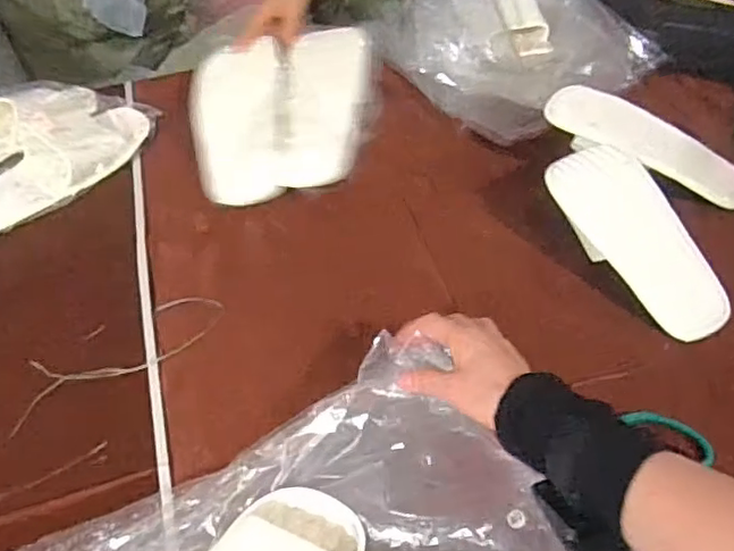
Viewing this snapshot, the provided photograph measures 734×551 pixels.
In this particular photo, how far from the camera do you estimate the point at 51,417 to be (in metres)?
0.618

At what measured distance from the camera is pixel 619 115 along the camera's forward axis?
754 mm

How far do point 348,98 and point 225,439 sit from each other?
1.464 feet

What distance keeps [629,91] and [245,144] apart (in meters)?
0.512

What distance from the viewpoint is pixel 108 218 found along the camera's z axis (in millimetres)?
790

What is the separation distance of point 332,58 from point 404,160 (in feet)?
0.572

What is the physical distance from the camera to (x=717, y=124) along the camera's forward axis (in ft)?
2.628

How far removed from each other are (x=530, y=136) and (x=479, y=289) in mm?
261

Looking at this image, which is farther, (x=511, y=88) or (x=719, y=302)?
(x=511, y=88)

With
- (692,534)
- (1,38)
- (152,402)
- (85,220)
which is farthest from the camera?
(1,38)

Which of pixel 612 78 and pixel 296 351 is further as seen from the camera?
pixel 612 78

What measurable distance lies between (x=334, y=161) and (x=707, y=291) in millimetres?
430

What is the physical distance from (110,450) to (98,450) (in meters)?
0.012

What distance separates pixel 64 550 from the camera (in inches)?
19.40

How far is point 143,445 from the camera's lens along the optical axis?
0.584 m

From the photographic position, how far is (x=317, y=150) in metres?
0.799

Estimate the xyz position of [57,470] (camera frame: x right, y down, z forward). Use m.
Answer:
(-0.263, 0.166, 0.577)

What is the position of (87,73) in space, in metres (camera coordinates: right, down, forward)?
(-0.962, -0.699, 2.330)

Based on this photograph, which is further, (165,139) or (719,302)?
(165,139)

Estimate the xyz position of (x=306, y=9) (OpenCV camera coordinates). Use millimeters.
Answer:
(-86, -385, 961)

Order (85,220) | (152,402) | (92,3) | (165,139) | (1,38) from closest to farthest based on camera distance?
(152,402) < (85,220) < (165,139) < (92,3) < (1,38)

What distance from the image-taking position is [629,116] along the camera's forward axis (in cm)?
75.2

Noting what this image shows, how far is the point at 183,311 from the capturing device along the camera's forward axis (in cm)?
68.8
